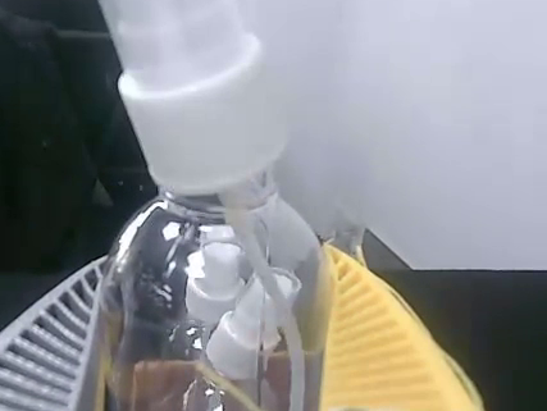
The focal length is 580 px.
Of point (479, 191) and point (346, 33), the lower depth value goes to point (479, 191).
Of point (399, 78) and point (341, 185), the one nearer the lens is point (399, 78).
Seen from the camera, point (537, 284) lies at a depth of 59.1 cm.
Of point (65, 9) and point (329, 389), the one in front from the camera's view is point (329, 389).
